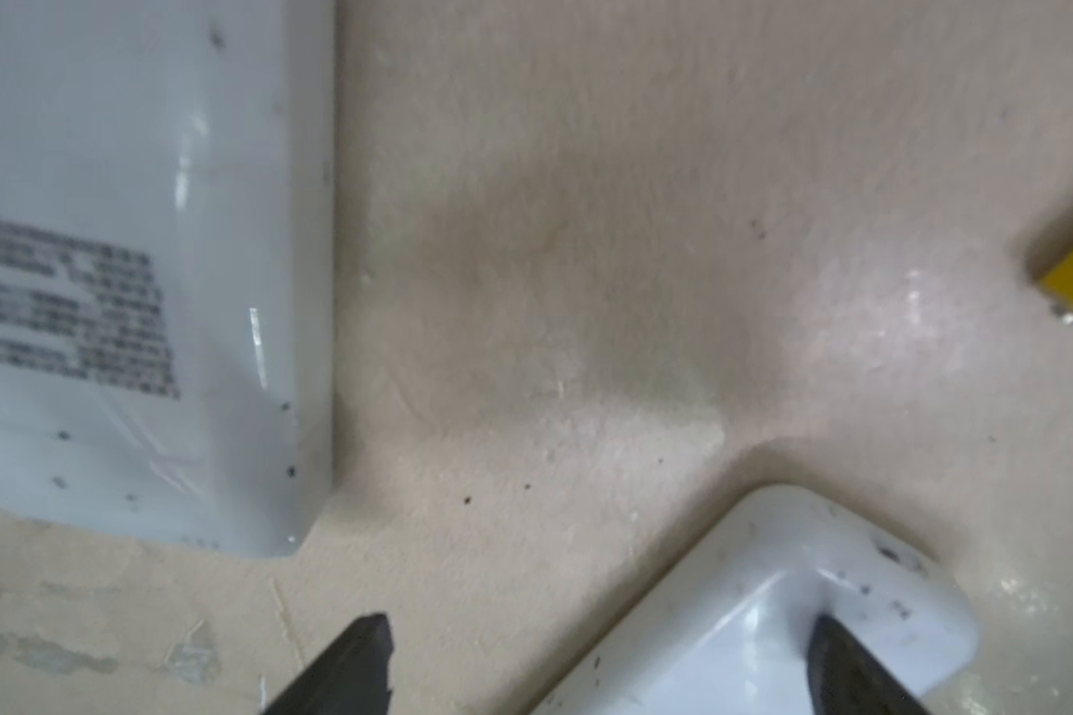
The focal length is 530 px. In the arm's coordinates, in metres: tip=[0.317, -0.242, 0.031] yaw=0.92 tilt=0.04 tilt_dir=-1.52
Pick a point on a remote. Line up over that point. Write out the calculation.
Remote: pixel (721, 675)
Spot straight below the gripper: (592, 558)
Error right in the picture ≈ 0.024 m
Error up in the picture ≈ -0.009 m
Picture right, in the arm's axes = (cos(yaw), sin(yaw)) = (cos(0.92), sin(0.92)) = (0.606, 0.796)
Picture up, in the arm's axes = (-sin(yaw), cos(yaw)) = (-0.796, 0.606)
Move = error right · picture right + error up · picture up = 0.024 · (0.606, 0.796) + (-0.009) · (-0.796, 0.606) = (0.022, 0.014) m
Goal = tip + move = (0.317, -0.242) + (0.022, 0.014) = (0.339, -0.228) m
Length of the move = √(0.022² + 0.014²) = 0.026 m
Lined up already (within 0.02 m)? 0.026 ≥ 0.02, so no
